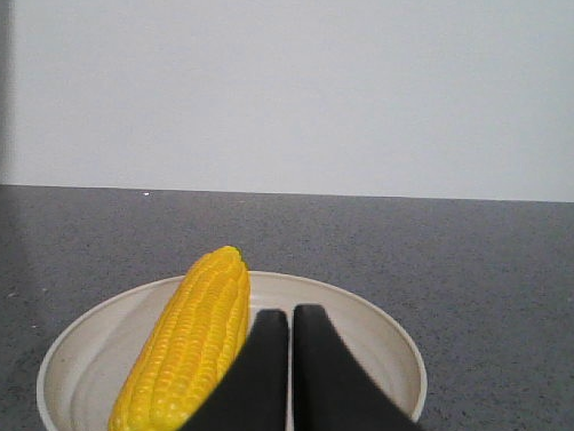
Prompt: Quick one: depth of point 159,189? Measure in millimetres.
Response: 658 mm

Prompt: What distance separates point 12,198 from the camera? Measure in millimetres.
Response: 591 mm

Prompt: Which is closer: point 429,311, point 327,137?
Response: point 429,311

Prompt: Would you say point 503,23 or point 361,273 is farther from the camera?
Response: point 503,23

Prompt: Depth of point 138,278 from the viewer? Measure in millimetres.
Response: 437 mm

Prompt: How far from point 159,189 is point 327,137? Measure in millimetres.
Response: 205 mm

